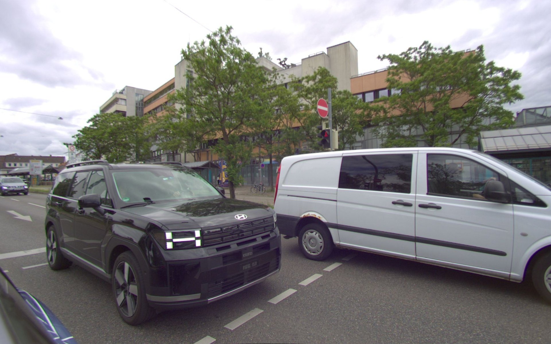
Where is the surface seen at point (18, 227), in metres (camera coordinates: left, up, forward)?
(8.00, -1.73, 9.05)

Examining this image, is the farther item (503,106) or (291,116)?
(291,116)

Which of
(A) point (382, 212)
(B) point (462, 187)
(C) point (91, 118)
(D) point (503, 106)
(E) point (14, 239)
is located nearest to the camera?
(B) point (462, 187)

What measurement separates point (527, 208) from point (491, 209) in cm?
33

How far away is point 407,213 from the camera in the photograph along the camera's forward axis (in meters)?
3.98

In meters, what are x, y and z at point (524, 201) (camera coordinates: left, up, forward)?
(-3.06, -0.36, 3.46)

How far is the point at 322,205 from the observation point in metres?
4.83

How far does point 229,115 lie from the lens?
1258cm

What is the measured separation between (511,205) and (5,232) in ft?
38.1

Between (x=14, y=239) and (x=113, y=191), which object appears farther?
(x=14, y=239)

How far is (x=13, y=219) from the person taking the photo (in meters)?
10.8

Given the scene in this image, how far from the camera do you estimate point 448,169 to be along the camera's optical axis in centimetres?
383

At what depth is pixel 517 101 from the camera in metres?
21.5

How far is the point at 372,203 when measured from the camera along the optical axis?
171 inches

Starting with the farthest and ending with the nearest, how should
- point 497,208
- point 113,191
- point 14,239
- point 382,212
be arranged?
point 14,239 > point 113,191 > point 382,212 > point 497,208

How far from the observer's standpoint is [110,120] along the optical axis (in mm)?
50859

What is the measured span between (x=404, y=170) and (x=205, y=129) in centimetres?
1027

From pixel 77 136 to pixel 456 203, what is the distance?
197 feet

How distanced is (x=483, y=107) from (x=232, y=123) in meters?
23.1

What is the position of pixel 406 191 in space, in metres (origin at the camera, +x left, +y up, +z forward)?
(-2.32, -0.34, 4.91)

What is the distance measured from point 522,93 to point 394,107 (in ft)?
33.7

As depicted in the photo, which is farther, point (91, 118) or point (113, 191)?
point (91, 118)

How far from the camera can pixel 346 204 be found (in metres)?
4.57
